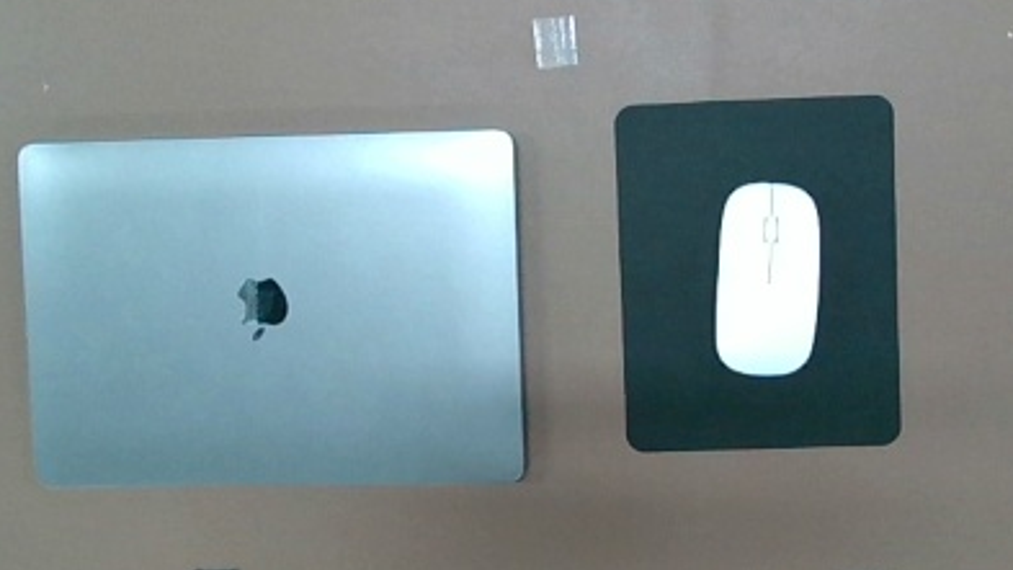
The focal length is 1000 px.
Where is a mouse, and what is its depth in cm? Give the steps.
Position in the image: (769, 220)
Opposite edges: (762, 376), (773, 185)
Span in the image = sqrt((773 - 762)**2 + (376 - 185)**2) = 191 px
Physical span ~ 11.3 cm
Depth = focal length * physical span / span in the image = 1000 * 11.3 / 191 = 59.2 cm
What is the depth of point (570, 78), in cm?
59.2
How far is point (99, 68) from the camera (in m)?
0.606
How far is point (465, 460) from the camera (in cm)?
59.7
